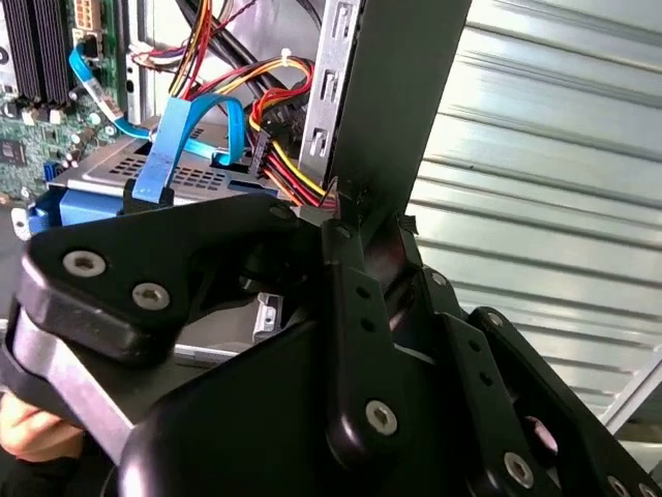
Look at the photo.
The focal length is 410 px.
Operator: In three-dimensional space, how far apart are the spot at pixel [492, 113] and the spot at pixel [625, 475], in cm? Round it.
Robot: 30
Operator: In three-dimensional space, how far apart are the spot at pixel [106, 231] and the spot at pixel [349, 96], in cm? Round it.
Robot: 11
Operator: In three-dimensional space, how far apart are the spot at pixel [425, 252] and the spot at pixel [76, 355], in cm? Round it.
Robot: 36
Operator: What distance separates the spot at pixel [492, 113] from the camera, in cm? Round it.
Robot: 33
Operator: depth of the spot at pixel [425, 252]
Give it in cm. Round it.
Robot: 40
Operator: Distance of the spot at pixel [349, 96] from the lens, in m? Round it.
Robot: 0.16
